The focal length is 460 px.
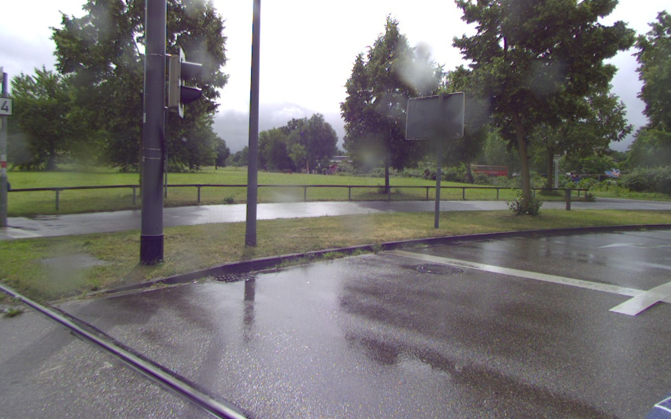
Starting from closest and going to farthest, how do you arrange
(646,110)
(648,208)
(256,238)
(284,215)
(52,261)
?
1. (52,261)
2. (256,238)
3. (284,215)
4. (646,110)
5. (648,208)

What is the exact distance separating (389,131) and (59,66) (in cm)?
1397

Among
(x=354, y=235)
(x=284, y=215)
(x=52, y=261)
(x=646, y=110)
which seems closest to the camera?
(x=52, y=261)

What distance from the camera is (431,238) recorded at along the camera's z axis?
10368 millimetres

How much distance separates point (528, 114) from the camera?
17849mm

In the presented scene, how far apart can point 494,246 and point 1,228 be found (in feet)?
35.2

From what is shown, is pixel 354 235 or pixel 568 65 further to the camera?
pixel 568 65

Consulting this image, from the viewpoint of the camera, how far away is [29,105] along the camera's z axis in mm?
37042

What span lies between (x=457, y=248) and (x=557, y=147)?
22695 mm

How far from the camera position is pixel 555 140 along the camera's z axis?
26616 mm

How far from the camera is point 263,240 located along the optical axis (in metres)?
8.80

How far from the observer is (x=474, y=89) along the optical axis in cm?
1620

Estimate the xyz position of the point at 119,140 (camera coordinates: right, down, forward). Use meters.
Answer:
(-18.95, -5.83, 38.78)

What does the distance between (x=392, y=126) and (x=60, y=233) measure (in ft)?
52.6

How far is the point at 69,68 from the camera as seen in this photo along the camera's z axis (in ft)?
48.1

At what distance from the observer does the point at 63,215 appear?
12.6 metres

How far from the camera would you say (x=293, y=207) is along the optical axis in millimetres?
16418

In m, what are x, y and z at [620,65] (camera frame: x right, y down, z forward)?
(9.35, -4.57, 15.68)

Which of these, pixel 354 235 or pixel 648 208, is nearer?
pixel 354 235

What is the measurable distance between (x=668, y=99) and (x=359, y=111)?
12.7 meters

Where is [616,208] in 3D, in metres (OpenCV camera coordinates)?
(12.26, -0.07, 21.24)

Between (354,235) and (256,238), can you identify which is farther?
(354,235)

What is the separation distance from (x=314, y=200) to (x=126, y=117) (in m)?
7.88
